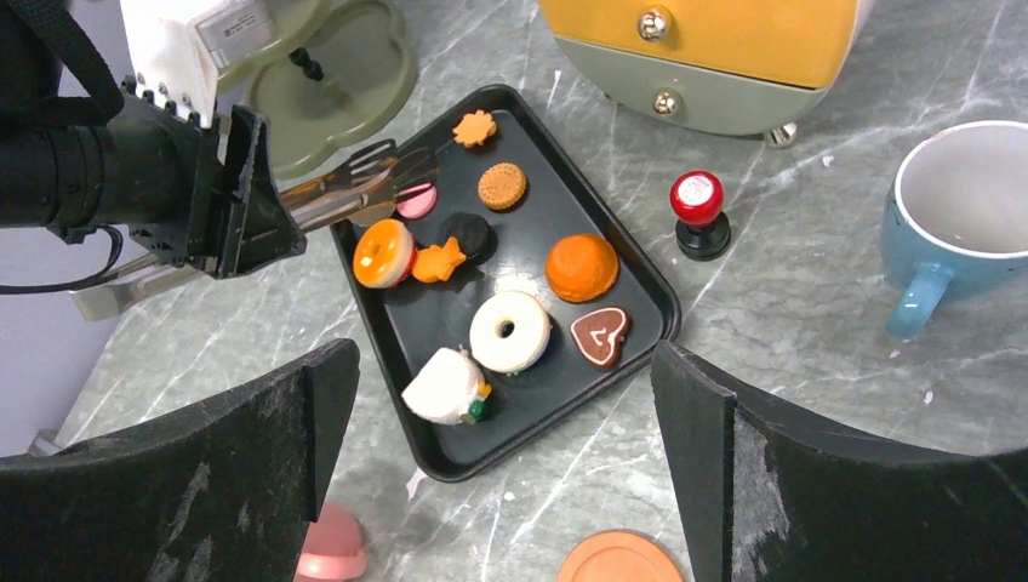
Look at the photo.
Input: A pointer held at the orange cookie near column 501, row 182 should indicate the blue cup. Which way in the image does it aim horizontally, left or right?
Output: right
Input: Tracing a straight line with your finger from the orange cookie toward the blue cup, do you move right or left?
Output: right
Input: If the camera focused exactly on the orange cookie, would the blue cup be blurred because it lies in front of the focus or behind the focus?
Output: in front of the focus
Input: If this photo were converted to a disparity image with closer points shown lighter, which would be lighter, the blue cup or the orange cookie?
Output: the blue cup
